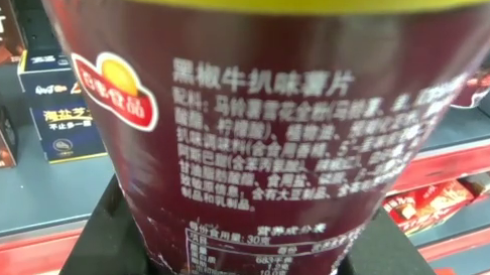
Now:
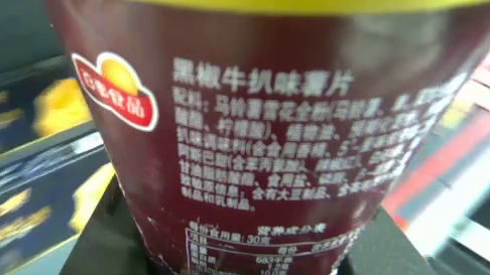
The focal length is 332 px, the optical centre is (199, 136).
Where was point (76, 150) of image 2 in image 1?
hidden
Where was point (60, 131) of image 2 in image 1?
hidden
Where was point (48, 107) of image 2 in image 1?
hidden
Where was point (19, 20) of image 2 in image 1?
out of view
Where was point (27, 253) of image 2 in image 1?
[81, 148]
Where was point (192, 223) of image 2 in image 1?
on the gripper
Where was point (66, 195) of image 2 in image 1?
hidden
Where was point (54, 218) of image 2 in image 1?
hidden
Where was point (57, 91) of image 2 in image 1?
hidden
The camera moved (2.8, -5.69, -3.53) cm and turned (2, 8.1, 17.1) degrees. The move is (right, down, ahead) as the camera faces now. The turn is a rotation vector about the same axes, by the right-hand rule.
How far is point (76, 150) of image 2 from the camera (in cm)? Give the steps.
Same point in image 1: hidden, so can't triangulate
Depth ~ 31.1 cm
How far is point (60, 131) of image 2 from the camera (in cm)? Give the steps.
Same point in image 1: hidden, so can't triangulate
Depth ~ 48.2 cm
